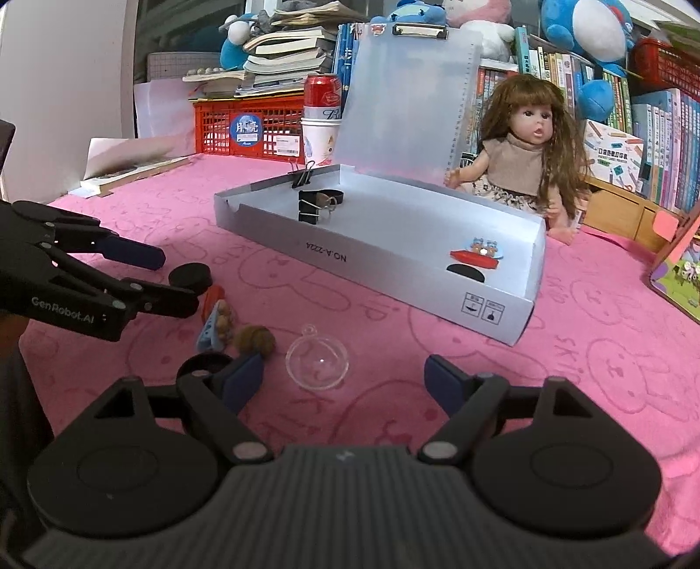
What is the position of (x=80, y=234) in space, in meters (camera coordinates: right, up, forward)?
(-0.191, 0.032, 0.175)

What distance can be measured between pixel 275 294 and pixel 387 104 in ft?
1.416

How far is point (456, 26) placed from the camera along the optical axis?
49.3cm

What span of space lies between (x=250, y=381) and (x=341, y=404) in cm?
5.7

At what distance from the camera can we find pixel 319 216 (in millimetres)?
342

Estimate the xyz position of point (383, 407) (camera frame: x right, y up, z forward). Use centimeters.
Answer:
(1.8, -6.3, 15.0)

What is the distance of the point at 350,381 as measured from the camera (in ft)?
0.537

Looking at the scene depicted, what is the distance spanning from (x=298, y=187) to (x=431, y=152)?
0.735ft

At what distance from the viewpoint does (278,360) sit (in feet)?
0.565

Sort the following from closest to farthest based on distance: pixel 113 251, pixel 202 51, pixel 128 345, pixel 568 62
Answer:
pixel 128 345 < pixel 113 251 < pixel 568 62 < pixel 202 51

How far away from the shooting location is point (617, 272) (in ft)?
1.019

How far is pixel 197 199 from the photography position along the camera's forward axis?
40.3 centimetres

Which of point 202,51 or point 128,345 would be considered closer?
point 128,345

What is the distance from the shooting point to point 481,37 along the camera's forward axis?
1.316ft

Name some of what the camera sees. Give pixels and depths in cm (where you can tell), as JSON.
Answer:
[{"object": "black puck", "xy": [190, 274], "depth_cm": 22.0}, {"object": "clear dome", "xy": [316, 362]}, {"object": "pink table", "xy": [590, 350], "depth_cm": 18.8}]

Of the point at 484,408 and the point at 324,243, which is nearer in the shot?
the point at 484,408

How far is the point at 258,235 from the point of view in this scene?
0.286 meters

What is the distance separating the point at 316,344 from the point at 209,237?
18.2 centimetres
